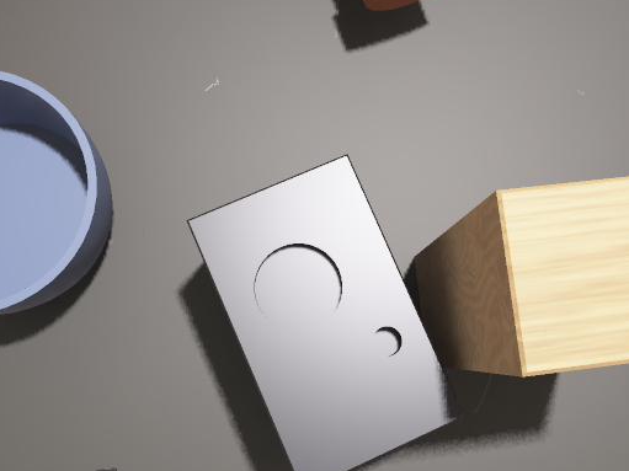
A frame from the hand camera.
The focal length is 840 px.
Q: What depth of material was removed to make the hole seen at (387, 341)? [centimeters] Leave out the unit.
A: 0.5
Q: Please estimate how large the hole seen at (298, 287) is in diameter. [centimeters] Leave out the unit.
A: 2.2
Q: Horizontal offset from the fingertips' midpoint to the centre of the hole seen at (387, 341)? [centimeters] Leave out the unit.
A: 2.8
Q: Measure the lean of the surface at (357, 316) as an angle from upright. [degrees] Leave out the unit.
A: 90
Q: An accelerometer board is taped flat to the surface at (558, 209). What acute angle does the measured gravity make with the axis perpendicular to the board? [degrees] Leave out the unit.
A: 0
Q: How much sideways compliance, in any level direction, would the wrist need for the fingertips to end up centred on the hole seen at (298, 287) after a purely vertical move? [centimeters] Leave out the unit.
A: 4.1
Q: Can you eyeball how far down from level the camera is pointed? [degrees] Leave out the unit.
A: 82
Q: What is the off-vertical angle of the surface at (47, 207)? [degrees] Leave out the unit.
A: 90
